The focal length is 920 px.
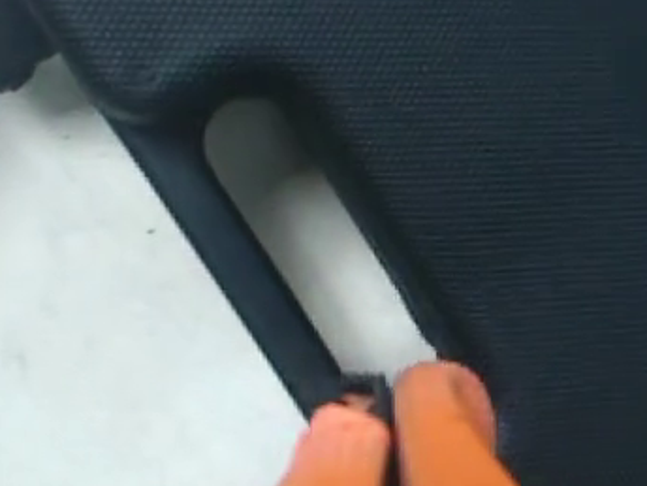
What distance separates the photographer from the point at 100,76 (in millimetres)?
195

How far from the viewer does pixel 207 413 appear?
0.257 metres

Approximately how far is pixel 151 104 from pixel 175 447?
0.340 ft

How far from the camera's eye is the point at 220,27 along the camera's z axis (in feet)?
0.640

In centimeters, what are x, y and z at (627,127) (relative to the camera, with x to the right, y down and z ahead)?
(7.0, -2.7, 20.8)

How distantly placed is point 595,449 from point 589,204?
2.21 inches

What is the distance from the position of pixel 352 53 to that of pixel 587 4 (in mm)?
56

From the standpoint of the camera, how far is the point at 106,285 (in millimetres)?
252

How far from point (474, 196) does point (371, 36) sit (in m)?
0.042

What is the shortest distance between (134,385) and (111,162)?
0.194 feet

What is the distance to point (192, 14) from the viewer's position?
0.635ft

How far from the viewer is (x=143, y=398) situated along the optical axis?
0.837 ft

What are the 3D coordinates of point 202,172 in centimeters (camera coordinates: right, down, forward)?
(-2.7, -1.6, 20.9)

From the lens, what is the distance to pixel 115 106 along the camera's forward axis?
7.73 inches

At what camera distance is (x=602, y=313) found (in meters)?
0.210

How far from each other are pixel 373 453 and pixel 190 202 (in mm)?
124

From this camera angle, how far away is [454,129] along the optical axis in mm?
203

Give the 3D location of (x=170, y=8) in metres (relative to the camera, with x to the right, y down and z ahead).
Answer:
(-0.032, -0.048, 0.193)
